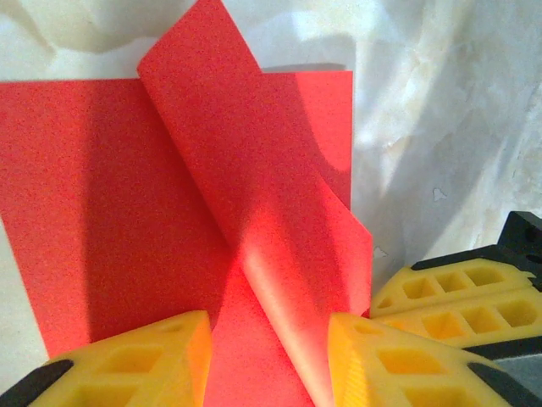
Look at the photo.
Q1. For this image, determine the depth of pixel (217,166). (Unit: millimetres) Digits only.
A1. 78

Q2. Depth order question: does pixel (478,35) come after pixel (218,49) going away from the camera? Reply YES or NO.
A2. YES

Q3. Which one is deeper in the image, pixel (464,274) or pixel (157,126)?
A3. pixel (464,274)

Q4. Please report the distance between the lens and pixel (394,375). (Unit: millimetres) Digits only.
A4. 61

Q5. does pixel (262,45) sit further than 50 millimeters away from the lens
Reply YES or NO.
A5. YES

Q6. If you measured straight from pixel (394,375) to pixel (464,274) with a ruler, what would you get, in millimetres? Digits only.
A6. 87

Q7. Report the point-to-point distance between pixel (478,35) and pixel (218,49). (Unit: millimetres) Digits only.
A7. 154

